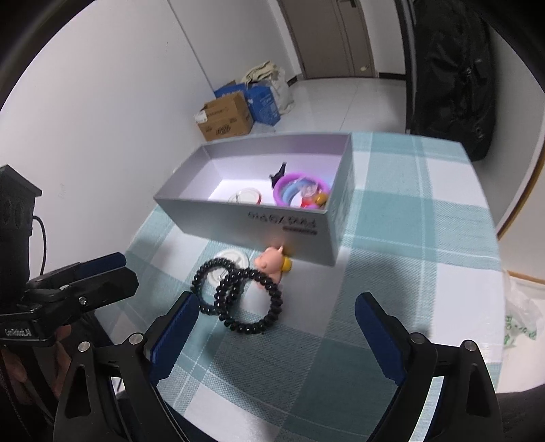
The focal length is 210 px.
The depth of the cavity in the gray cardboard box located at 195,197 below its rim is 6.0 cm.
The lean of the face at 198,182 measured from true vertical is 1°.
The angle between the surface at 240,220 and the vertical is 0°.
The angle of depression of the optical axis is 46°.
